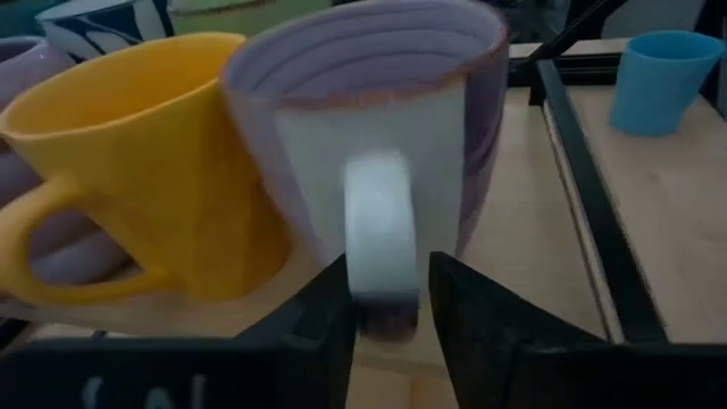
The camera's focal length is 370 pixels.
For alignment with the handle at (381, 232), how should the TCP move sideways and vertically in the tool frame?
left by 7 millimeters / up by 23 millimeters
